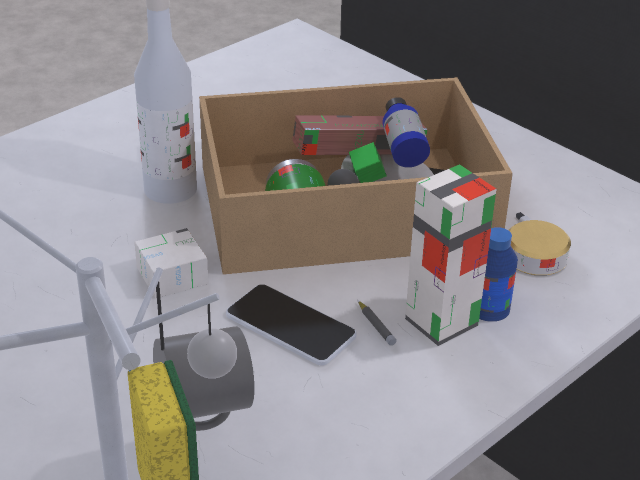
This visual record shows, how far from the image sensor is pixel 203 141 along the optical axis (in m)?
1.62

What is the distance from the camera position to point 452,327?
1.39m

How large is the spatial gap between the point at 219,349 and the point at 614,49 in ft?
3.45

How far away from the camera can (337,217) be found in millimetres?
1472

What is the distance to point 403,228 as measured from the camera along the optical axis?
1502 millimetres

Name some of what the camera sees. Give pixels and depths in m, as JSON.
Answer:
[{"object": "bottle", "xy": [498, 276], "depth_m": 1.385}]

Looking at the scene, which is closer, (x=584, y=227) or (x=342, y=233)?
(x=342, y=233)

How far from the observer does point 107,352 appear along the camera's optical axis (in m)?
0.97

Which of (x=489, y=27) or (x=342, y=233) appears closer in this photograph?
(x=342, y=233)

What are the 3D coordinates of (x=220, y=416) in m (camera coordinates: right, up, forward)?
(-0.106, -0.187, 1.217)

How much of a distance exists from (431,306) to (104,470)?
1.564ft

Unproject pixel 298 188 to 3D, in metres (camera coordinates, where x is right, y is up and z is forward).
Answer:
(-0.027, 0.065, 1.443)

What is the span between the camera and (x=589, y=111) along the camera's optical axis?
1862mm

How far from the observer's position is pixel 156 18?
1.48 meters

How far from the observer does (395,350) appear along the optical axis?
138.1cm

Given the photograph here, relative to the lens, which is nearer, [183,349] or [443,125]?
[183,349]

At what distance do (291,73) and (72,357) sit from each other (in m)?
0.76

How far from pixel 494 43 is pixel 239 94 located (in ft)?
1.76
